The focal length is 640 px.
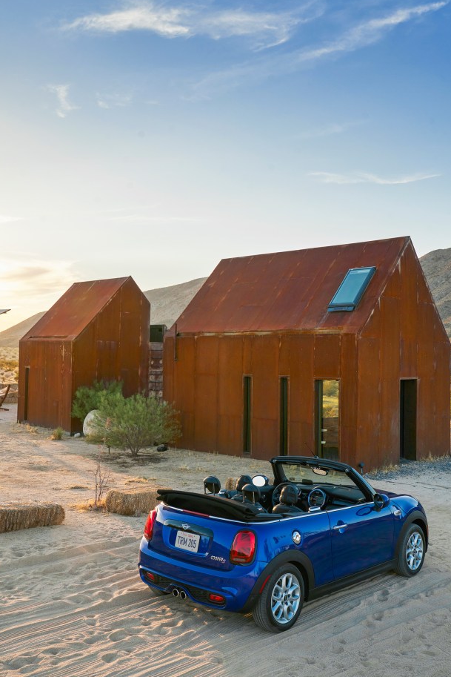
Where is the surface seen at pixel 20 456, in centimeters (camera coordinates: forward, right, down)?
(1761, -558, 320)

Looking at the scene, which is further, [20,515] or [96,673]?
[20,515]

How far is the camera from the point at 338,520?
21.8 feet

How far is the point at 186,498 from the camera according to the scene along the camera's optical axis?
6417 mm

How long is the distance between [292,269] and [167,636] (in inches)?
568

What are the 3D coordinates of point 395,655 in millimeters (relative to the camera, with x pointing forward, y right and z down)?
(5495, 1427, 2666)

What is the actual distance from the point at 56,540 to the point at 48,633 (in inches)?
117

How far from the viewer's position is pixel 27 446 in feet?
64.6

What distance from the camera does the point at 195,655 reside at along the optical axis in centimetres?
539

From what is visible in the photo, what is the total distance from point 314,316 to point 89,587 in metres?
10.8

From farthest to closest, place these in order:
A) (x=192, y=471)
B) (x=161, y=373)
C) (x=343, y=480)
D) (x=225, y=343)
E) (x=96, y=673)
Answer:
(x=161, y=373) > (x=225, y=343) > (x=192, y=471) > (x=343, y=480) > (x=96, y=673)

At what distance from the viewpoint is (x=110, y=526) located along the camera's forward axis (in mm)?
9523

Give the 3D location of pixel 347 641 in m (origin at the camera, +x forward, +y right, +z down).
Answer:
(5.74, 1.08, 2.66)

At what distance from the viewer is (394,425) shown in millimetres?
16478

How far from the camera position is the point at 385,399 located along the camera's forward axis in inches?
637

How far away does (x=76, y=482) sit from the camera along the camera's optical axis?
13745mm

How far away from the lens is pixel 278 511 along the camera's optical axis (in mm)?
6458

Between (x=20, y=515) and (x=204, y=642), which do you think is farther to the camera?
(x=20, y=515)

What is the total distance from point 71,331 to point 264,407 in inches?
367

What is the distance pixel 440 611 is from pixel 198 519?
2653 millimetres

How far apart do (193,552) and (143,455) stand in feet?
41.6

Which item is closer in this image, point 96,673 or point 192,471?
point 96,673

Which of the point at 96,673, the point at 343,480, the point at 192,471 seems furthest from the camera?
the point at 192,471
